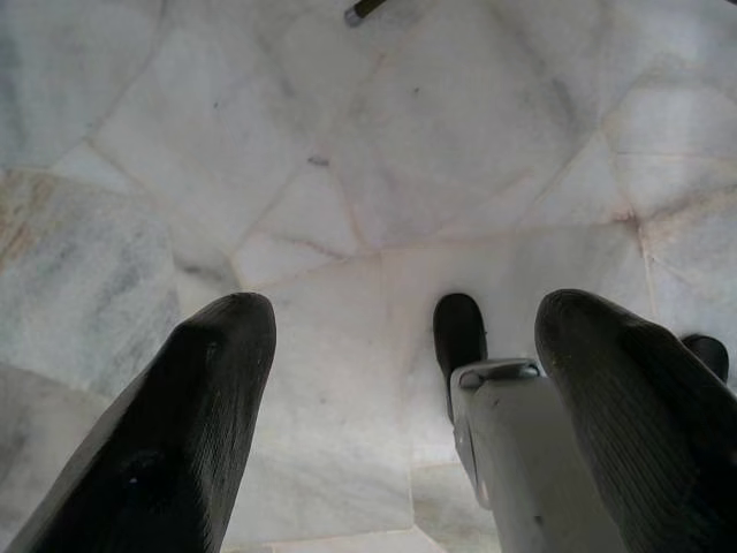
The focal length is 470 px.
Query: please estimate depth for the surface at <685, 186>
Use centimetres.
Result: 65.2
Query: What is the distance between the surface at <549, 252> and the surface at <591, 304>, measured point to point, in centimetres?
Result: 61.5
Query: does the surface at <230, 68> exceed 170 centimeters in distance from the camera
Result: No
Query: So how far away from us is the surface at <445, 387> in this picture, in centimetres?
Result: 67.5
